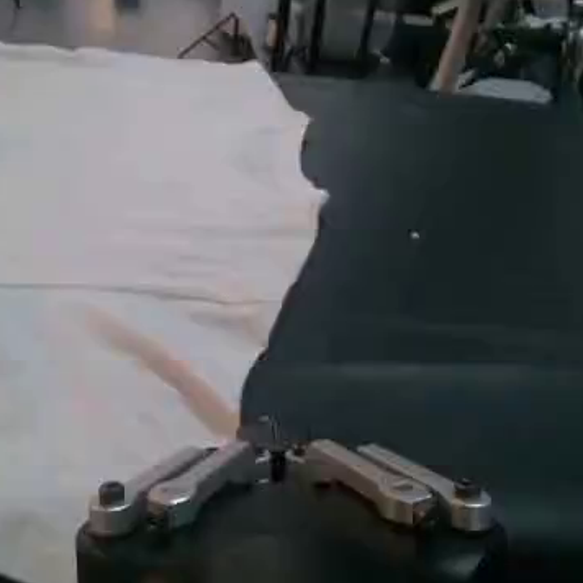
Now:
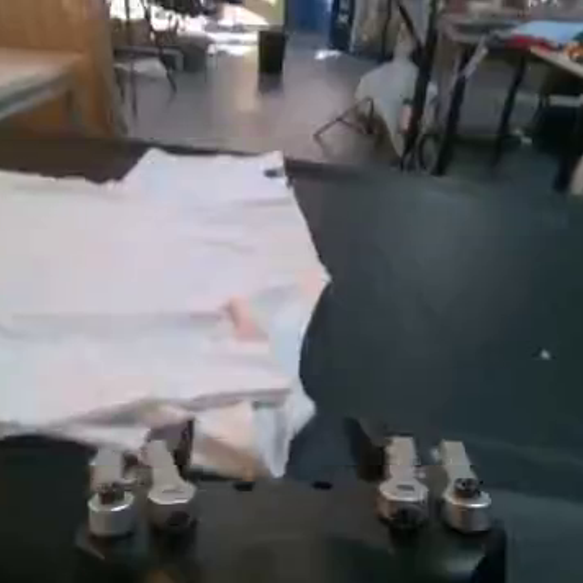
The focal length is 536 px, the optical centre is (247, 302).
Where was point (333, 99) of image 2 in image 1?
[195, 15]
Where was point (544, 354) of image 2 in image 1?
[414, 235]
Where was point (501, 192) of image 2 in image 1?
[368, 89]
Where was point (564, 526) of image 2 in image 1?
[444, 385]
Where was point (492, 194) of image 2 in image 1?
[359, 91]
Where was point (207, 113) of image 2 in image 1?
[60, 31]
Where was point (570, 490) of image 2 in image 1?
[448, 353]
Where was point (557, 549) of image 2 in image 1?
[440, 406]
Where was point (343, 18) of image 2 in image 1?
out of view
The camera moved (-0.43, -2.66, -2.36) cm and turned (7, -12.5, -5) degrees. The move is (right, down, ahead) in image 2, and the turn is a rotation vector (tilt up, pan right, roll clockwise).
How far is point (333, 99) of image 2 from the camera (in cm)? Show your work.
Same point in image 1: (195, 15)
Lens distortion: small
Corrected for the turn = (195, 15) rotated by (-7, 12.5, 5) degrees = (333, 95)
Parallax in y = 95 - 99 = -4 px, too small to triangulate
Depth by eye ≈ 443.5 cm
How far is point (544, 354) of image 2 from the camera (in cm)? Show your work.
Same point in image 1: (414, 235)
Lens distortion: small
Corrected for the turn = (414, 235) rotated by (-7, 12.5, 5) degrees = (555, 319)
Parallax in y = 319 - 354 = -35 px
Pixels from centre = 319 - 302 = 17 px
Depth = (focal length · move down - pixels from centre · move ahead) / parallax = (536 · (-2.66) - 17 · (-2.36)) / (-35) = (-1425.76 - (-40.12)) / (-35) = -1385.64 / (-35) = 39.6 cm
